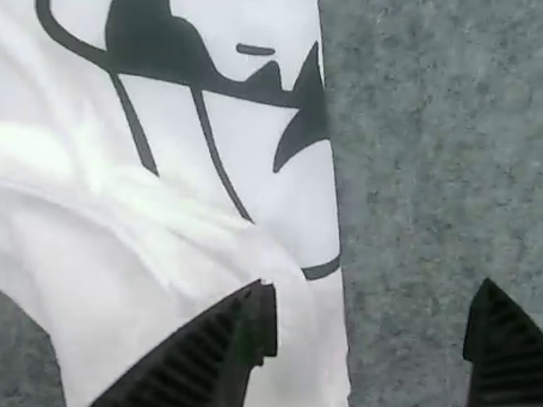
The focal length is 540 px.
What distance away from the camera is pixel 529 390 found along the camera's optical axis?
3.43 inches

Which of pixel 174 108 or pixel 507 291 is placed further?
pixel 507 291

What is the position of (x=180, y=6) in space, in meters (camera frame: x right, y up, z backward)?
(-0.024, 0.053, -0.152)

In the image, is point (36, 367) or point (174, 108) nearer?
point (174, 108)

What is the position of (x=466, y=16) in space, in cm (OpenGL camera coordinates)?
(5.9, 5.7, -16.5)

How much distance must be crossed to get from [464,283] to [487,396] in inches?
4.68

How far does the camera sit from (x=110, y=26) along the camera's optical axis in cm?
15.1

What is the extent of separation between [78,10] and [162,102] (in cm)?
3.1

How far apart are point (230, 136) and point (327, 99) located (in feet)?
0.104

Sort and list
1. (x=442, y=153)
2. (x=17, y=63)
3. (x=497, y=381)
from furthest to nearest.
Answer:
(x=442, y=153) → (x=17, y=63) → (x=497, y=381)

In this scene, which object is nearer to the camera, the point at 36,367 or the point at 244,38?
the point at 244,38

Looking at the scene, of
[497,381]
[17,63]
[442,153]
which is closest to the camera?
[497,381]

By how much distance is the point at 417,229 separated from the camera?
18.9cm

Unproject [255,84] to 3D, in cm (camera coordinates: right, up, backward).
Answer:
(-0.4, 3.5, -16.2)

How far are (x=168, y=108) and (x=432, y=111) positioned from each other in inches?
3.27

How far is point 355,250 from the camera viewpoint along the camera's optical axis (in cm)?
18.7

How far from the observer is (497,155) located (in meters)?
0.184

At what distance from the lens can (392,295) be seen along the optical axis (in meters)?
0.196

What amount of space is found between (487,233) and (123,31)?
138mm

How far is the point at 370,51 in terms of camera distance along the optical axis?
165mm

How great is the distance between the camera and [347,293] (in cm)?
19.3

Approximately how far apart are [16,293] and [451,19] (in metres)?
0.157

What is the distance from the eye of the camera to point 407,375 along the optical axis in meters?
0.211
